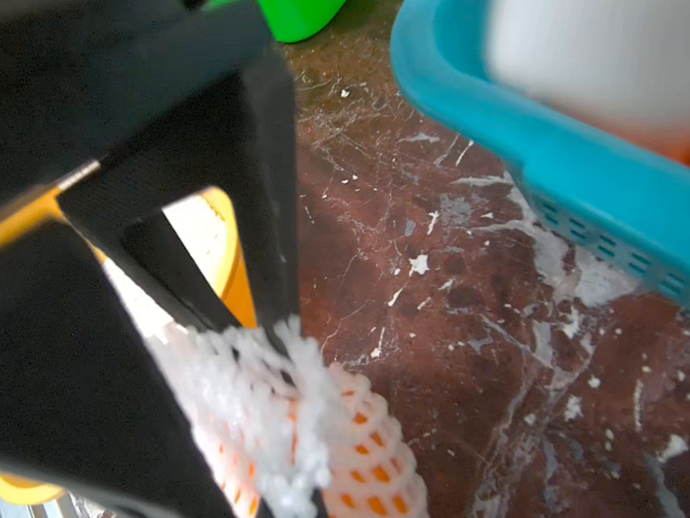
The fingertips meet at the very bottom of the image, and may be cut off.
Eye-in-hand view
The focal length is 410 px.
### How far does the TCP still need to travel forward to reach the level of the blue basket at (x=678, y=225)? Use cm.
Looks like 0.6 centimeters.

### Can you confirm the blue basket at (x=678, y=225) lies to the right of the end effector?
Yep

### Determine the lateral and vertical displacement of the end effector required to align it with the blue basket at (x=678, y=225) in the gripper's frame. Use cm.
You'd move 7.0 centimeters right and 6.2 centimeters up.

